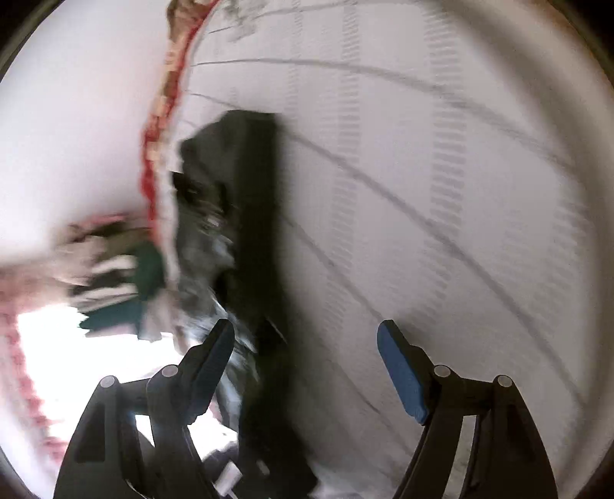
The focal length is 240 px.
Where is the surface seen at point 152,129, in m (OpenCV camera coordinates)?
(-0.594, -0.486, 0.679)

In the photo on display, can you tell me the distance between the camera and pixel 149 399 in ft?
0.169

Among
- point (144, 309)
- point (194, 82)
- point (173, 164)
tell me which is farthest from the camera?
point (144, 309)

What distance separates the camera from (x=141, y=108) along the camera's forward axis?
79.0cm

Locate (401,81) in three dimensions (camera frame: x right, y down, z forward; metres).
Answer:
(0.042, -0.078, 0.080)

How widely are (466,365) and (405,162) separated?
0.097 metres

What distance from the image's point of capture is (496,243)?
0.229ft

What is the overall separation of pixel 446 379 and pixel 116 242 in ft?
6.588

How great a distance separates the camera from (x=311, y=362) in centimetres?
18.3

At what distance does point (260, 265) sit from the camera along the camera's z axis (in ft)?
0.613

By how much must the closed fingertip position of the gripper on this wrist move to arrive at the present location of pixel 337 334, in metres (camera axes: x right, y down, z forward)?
(0.018, 0.014, 0.020)

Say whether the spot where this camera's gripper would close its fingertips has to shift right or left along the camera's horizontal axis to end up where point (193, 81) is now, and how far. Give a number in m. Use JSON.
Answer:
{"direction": "left", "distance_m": 0.189}

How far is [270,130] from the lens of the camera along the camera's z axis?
155mm

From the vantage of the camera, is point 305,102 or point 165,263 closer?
point 305,102

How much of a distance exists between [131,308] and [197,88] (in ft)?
5.806

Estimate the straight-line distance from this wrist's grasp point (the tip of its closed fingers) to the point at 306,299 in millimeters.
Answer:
38

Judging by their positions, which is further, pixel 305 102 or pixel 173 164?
pixel 173 164

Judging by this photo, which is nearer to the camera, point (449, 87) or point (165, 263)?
point (449, 87)

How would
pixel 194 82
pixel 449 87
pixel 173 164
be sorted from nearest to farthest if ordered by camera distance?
1. pixel 449 87
2. pixel 194 82
3. pixel 173 164

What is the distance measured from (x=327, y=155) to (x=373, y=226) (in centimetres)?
4.7

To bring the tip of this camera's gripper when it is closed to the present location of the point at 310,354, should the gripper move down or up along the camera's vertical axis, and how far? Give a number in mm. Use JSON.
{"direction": "down", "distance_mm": 42}

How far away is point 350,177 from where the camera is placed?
11.6cm

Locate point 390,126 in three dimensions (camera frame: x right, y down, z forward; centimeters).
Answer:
(3.7, -5.8, 9.2)

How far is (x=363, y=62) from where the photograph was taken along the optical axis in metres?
0.089

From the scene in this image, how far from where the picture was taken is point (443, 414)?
0.162 ft

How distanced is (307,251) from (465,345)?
0.352 feet
